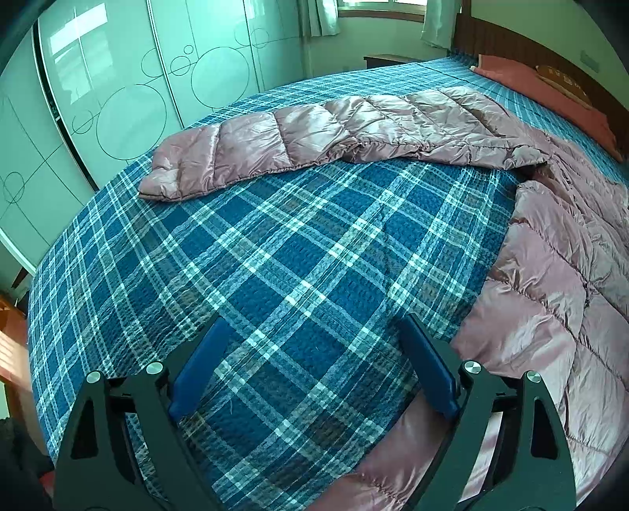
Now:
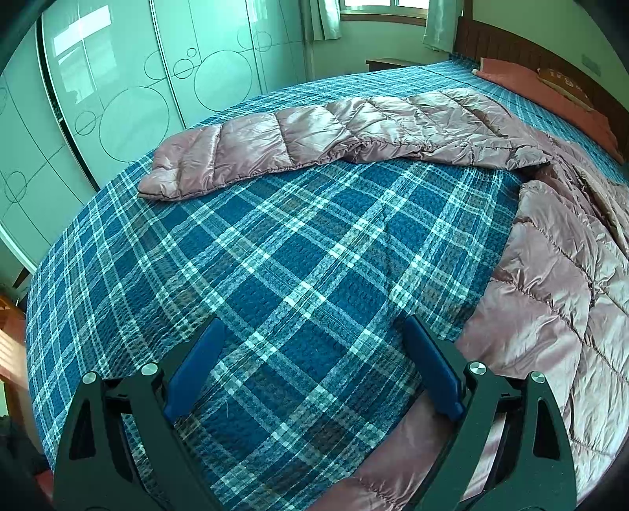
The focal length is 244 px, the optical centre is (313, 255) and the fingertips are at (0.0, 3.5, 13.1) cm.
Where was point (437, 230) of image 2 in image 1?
[434, 230]
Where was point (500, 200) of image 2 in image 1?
[497, 200]
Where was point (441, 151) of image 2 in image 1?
[438, 150]
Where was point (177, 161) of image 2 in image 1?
[177, 161]
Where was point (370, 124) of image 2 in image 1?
[369, 124]
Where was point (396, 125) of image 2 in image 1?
[394, 125]
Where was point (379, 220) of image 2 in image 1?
[377, 220]
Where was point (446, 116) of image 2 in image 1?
[444, 115]
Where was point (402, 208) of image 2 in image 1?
[400, 208]
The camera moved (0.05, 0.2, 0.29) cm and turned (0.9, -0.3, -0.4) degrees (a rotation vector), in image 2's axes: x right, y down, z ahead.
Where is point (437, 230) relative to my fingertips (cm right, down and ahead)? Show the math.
Same point in image 1: (434, 230)
Lens distortion: too large to triangulate
Depth ≈ 14.0 cm
Right of the camera ≈ 7.8 cm
Down from the camera ≈ -1.6 cm
From the fingertips = (right, down, depth) - fingertips = (7.8, -1.6, 14.0) - (0.0, 3.5, 13.1) = (7.8, -5.1, 0.9) cm
Is that point where the fingertips would close? no
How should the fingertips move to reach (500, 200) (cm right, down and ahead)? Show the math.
Same point in image 1: (497, 200)
Lens distortion: too large to triangulate
Depth ≈ 15.2 cm
Right of the camera ≈ 15.3 cm
Down from the camera ≈ -4.5 cm
From the fingertips = (right, down, depth) - fingertips = (15.3, -4.5, 15.2) - (0.0, 3.5, 13.1) = (15.3, -8.0, 2.1) cm
Is that point where the fingertips would close? no
